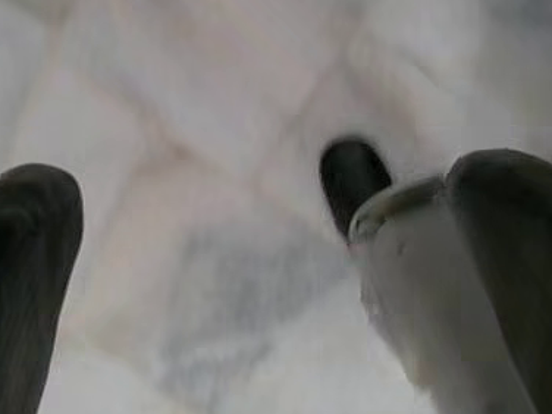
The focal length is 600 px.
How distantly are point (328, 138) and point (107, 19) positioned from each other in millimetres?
265

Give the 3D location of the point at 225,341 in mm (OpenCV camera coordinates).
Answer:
(-56, 145, 661)

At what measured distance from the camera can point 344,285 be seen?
0.641 metres

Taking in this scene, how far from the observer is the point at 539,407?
86 millimetres

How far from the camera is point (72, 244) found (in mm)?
94

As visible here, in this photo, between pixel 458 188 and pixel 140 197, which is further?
pixel 140 197

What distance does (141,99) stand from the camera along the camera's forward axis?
619mm

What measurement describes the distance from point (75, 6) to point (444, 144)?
1.354 ft

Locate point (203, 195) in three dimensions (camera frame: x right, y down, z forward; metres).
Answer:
(-0.078, -0.012, 0.634)

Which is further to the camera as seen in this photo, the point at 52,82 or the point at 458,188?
the point at 52,82

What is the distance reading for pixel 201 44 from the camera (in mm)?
607

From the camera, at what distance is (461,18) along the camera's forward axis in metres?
0.591

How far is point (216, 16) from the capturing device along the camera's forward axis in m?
0.601

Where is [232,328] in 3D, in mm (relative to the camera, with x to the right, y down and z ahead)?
(-48, 130, 658)

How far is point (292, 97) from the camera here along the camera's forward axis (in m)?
0.612

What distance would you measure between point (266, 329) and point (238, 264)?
76mm

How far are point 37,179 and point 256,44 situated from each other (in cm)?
54.4

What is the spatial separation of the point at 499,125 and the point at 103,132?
41.1cm

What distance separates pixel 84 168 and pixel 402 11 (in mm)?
374

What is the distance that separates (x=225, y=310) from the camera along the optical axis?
65.5cm
